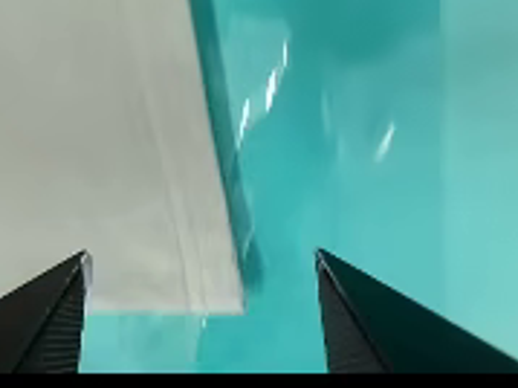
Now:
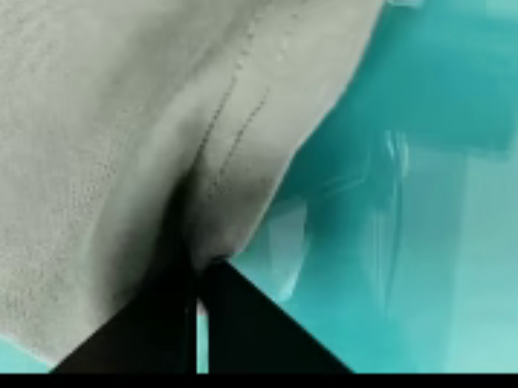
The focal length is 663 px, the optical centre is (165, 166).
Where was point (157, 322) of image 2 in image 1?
on the gripper
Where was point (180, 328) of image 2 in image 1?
on the gripper
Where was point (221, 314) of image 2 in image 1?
on the gripper
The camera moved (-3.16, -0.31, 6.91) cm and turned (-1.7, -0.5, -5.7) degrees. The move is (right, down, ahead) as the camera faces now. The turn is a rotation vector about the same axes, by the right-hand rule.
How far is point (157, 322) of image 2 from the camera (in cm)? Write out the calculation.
Same point in image 1: it moves with the camera, so can't triangulate
Depth ≈ 12.2 cm
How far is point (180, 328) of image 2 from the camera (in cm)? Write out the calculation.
Same point in image 1: it moves with the camera, so can't triangulate
Depth ≈ 12.1 cm
